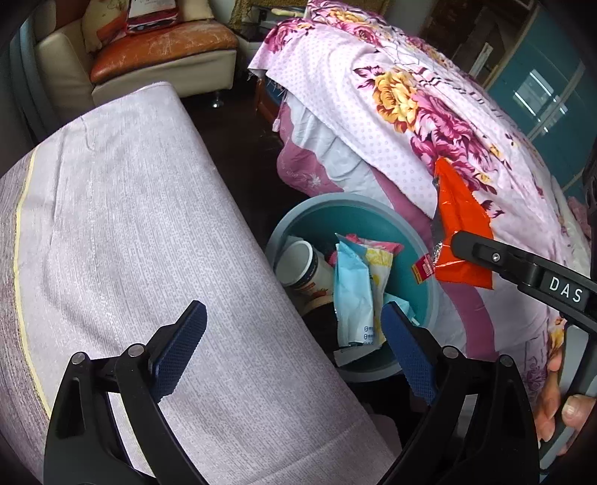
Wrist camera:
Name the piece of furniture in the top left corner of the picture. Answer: A sofa
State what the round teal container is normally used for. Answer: Holding trash
Distance of the bed at (373, 179) from the lens? [meters] Answer: 0.391m
What is the distance between the camera and the point at (179, 105)? [meters] Answer: 0.238m
the floral pink sheet at (403, 93) vs the point at (274, 158), which is further away Answer: the point at (274, 158)
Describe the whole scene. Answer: A gripper holds a shiny orange packet near a round teal bin containing a paper cup and wrappers. A surface covered in grey fabric is on the left, and a bed with pink floral bedding is on the right. A cream and orange-brown leather seat with cushions is in the background.
